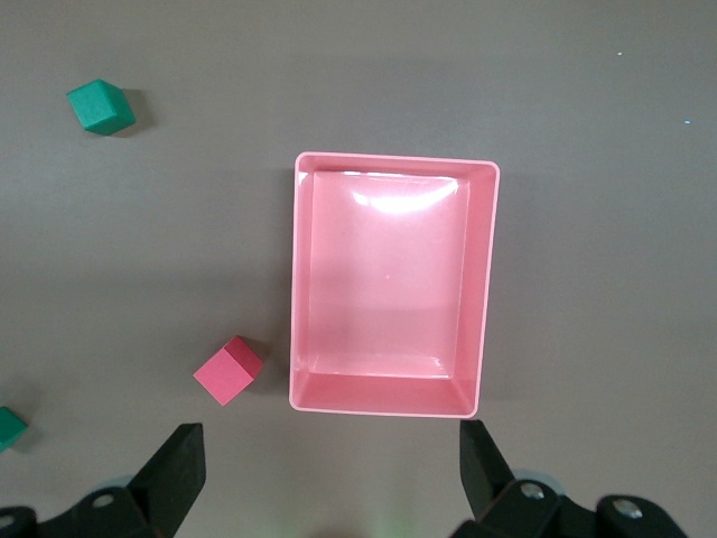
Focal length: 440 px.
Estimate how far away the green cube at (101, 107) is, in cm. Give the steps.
Real span: about 6.4 cm
Edges: (78, 119), (123, 96)
Apparent span = sqrt((123 - 78)^2 + (119 - 96)^2) = 51 px
Distance from the camera = focal length * real span / apparent span = 440 * 6.4 / 51 = 55.2 cm
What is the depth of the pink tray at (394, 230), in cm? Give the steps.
Real span: about 24.3 cm
Edges: (293, 280), (486, 291)
Apparent span = sqrt((486 - 293)^2 + (291 - 280)^2) = 193 px
Distance from the camera = focal length * real span / apparent span = 440 * 24.3 / 193 = 55.4 cm
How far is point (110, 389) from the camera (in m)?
0.654
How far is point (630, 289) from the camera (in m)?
0.623
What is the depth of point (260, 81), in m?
0.585
